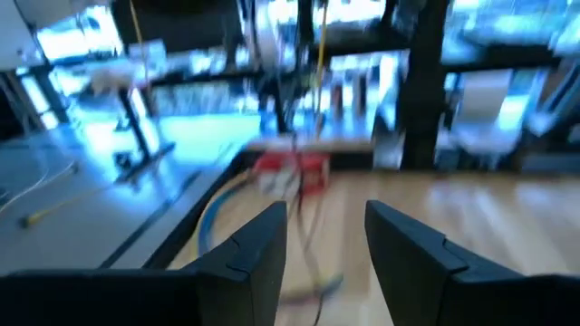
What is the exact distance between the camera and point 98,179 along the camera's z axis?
261.1 cm

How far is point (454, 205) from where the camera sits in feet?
1.473

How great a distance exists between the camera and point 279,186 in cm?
50.7

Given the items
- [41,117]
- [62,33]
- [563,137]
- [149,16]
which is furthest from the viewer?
[41,117]

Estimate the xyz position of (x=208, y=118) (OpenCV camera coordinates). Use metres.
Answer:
(-1.087, -0.620, 3.804)

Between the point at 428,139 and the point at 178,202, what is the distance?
1983 mm

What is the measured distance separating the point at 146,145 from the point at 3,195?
3.836 ft

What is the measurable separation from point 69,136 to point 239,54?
296.7cm

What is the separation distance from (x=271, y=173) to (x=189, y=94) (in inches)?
138.47

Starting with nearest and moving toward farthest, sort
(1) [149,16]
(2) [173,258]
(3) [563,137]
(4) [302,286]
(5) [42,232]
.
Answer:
1. (4) [302,286]
2. (2) [173,258]
3. (3) [563,137]
4. (5) [42,232]
5. (1) [149,16]

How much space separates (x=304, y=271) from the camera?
1.222 ft

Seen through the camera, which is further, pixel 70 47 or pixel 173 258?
pixel 70 47

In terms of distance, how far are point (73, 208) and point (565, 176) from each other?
2.749m

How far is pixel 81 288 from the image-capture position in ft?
0.115

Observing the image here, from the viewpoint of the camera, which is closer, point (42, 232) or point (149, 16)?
point (42, 232)

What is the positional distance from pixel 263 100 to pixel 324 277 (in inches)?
131.24

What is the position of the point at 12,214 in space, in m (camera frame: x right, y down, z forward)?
(-2.158, 0.372, 2.233)

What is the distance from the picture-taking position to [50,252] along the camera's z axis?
177.2 cm

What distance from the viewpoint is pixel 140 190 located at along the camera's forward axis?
235.9cm

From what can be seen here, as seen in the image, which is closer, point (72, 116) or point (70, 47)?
point (70, 47)

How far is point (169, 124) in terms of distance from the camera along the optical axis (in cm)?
375.8

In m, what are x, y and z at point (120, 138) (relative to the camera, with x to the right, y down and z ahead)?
(-2.070, -0.335, 3.510)

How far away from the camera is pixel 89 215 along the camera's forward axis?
6.906 feet
